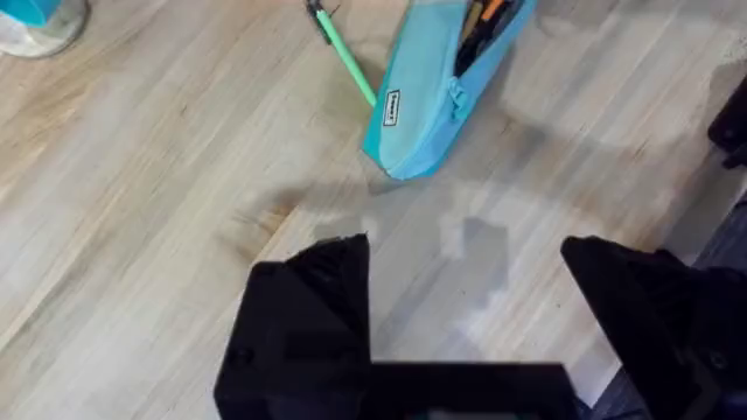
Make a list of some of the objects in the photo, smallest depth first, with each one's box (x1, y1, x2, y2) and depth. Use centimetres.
light blue pencil case: [363, 0, 536, 180]; 35.5 cm
green pen: [315, 7, 377, 106]; 42.1 cm

